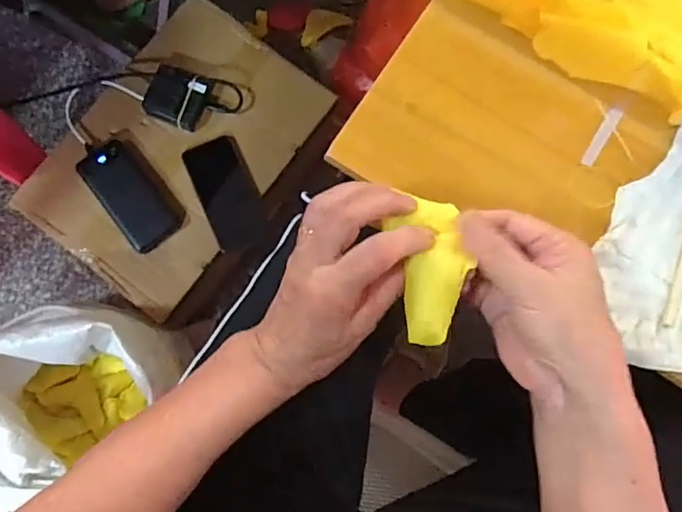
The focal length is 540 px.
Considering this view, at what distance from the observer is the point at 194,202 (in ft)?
2.459

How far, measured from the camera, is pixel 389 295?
34.1 centimetres

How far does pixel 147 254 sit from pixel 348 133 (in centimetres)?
39.3

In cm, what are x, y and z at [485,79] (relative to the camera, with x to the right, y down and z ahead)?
(12.0, -14.9, 47.5)

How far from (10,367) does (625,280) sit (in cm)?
80.7

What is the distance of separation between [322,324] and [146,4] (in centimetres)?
92.4

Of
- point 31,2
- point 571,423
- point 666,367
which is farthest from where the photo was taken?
point 31,2

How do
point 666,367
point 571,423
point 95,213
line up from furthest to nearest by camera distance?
point 95,213
point 666,367
point 571,423

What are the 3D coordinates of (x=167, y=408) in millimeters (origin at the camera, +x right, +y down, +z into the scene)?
(-112, 98, 338)

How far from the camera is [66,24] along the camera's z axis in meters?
0.943

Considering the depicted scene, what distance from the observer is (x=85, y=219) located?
2.314 feet

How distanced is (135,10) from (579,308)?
3.220 feet

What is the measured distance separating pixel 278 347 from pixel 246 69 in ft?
1.884

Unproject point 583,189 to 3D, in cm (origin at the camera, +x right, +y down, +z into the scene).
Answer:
(19.4, -5.5, 46.7)

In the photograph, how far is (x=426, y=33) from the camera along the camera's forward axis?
472 millimetres

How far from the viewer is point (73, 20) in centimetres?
94.6

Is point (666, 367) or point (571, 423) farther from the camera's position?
point (666, 367)

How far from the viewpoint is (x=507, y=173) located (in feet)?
1.539

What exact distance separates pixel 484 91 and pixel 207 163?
0.423 meters

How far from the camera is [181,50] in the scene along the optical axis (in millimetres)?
781

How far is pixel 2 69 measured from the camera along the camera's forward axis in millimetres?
913

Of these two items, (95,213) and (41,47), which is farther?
(41,47)

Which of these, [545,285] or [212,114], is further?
[212,114]
